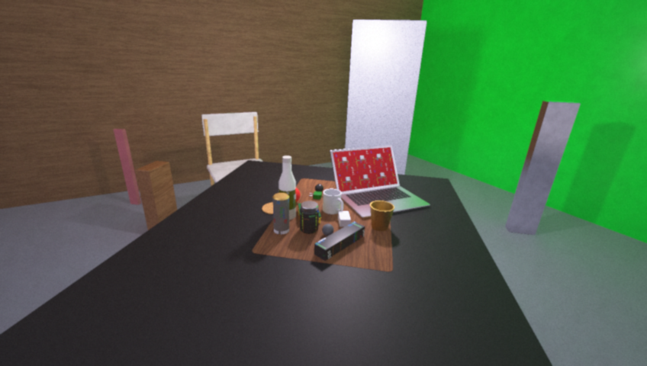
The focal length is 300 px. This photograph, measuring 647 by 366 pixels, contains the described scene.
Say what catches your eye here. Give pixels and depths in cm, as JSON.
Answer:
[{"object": "cup", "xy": [381, 216], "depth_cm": 101.3}, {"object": "block", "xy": [343, 218], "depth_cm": 105.9}, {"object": "jar", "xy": [309, 217], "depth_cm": 98.3}, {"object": "laptop", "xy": [371, 180], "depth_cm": 136.1}]

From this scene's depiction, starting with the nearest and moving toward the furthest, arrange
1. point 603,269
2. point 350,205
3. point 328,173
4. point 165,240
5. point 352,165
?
1. point 165,240
2. point 350,205
3. point 352,165
4. point 328,173
5. point 603,269

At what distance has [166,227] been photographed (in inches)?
40.21

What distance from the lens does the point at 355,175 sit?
4.386 feet

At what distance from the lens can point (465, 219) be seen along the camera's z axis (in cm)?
115.0

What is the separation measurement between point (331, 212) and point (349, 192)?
197 mm

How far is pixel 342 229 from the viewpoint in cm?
97.3

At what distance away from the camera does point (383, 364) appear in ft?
1.909

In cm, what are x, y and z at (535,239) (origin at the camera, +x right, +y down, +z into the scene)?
(167.7, 44.9, 236.4)

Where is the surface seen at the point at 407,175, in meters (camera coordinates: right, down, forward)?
(0.440, -0.038, 1.579)

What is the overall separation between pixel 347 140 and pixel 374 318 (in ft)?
5.835

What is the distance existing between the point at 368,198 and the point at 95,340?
37.67 inches

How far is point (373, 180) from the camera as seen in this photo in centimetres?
136.5

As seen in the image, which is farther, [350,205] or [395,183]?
[395,183]

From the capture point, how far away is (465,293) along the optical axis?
0.774 m

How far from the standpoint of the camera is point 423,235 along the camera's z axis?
40.60 inches

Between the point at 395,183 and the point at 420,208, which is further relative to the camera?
the point at 395,183

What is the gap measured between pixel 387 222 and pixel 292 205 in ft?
1.122
